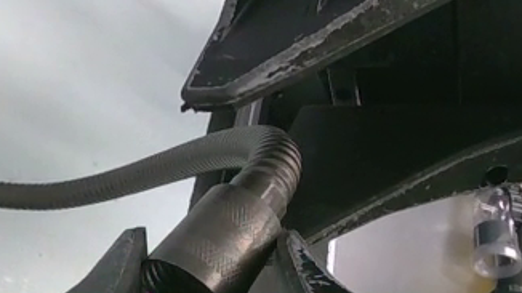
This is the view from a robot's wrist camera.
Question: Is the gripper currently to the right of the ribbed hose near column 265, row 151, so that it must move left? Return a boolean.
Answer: false

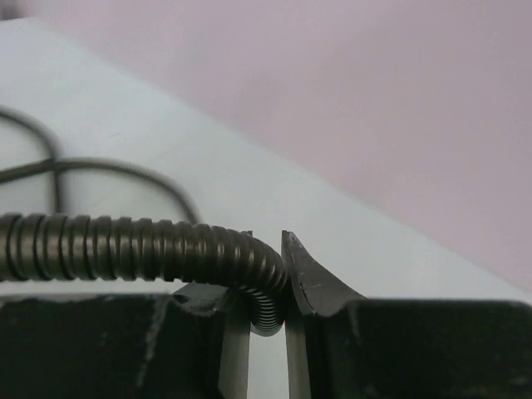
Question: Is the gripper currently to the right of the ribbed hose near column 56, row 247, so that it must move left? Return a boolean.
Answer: true

